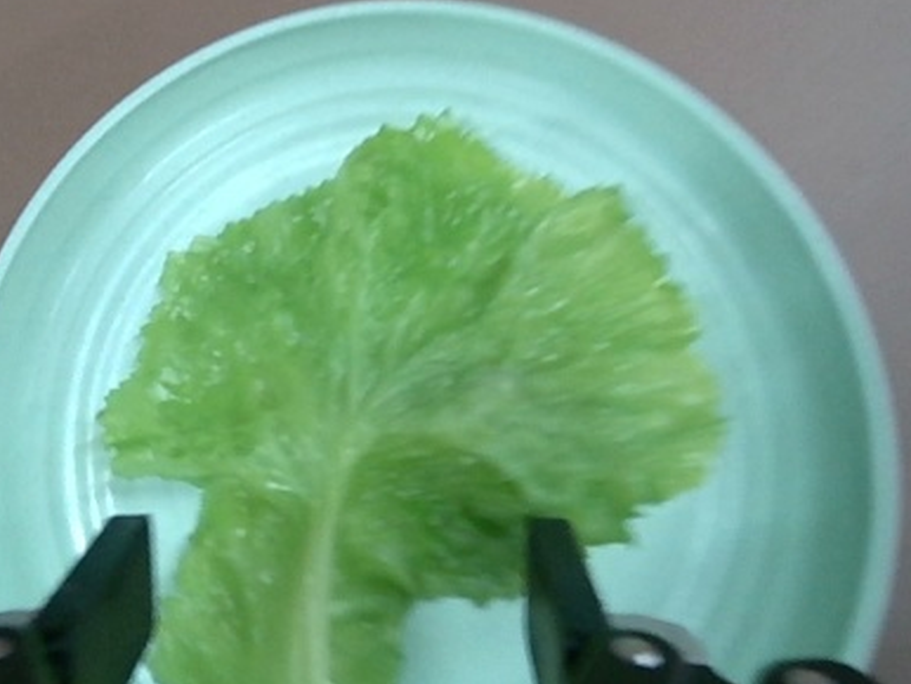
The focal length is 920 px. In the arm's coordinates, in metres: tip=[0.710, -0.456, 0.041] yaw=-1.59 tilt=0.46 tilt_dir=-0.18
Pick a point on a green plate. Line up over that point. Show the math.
Green plate: at (768, 560)
Where the gripper would land: (336, 592)
Offset right in the picture ≈ 0.094 m
Offset up in the picture ≈ 0.005 m
Picture right, in the arm's axes = (cos(yaw), sin(yaw)) = (cos(-1.59), sin(-1.59)) = (-0.019, -1.000)
Picture up, in the arm's axes = (-sin(yaw), cos(yaw)) = (1.000, -0.019)
Move = offset right × picture right + offset up × picture up = 0.094 × (-0.019, -1.000) + 0.005 × (1.000, -0.019) = (0.003, -0.094) m
New position = tip + move = (0.710, -0.456) + (0.003, -0.094) = (0.713, -0.550) m
Distance to move = √(0.003² + (-0.094)²) = 0.094 m
Lined up to begin with (within 0.02 m)? 0.094 ≥ 0.02, so no
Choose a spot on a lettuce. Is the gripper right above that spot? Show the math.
Lettuce: at (430, 352)
Where the gripper would land: (336, 592)
Offset right in the picture ≈ 0.020 m
Offset up in the picture ≈ 0.047 m
Picture right, in the arm's axes = (cos(yaw), sin(yaw)) = (cos(-1.59), sin(-1.59)) = (-0.019, -1.000)
Picture up, in the arm's axes = (-sin(yaw), cos(yaw)) = (1.000, -0.019)
Move = offset right × picture right + offset up × picture up = 0.020 × (-0.019, -1.000) + 0.047 × (1.000, -0.019) = (0.047, -0.021) m
New position = tip + move = (0.710, -0.456) + (0.047, -0.021) = (0.757, -0.477) m
Distance to move = √(0.047² + (-0.021)²) = 0.051 m
Lined up (within 0.02 m)? 0.051 ≥ 0.02, so no
